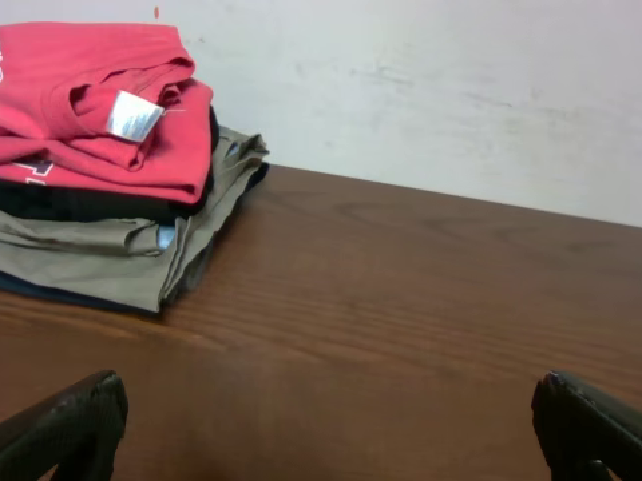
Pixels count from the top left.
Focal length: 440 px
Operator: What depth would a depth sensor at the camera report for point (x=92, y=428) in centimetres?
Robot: 8.3 centimeters.
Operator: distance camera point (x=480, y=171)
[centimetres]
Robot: 63.5 centimeters.
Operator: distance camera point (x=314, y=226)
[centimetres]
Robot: 49.8 centimeters.
